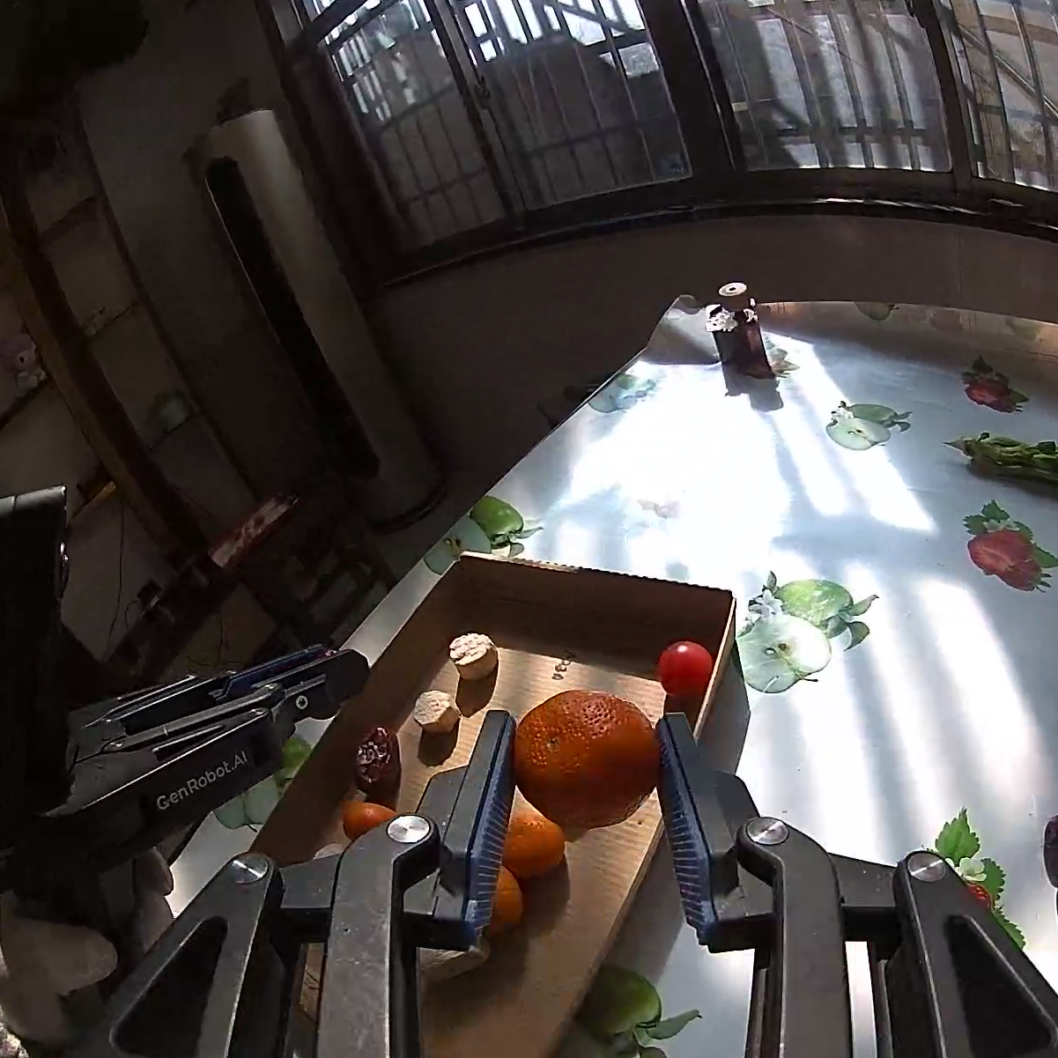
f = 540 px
If this photo were mirrored left-to-right, would the red tomato at (684,668) then appear to the right of the small orange at (507,906)?
Answer: no
Cropping steadily from the left border, which object starts losing pixels first: the small orange at (507,906) or the red tomato at (684,668)?
Answer: the small orange
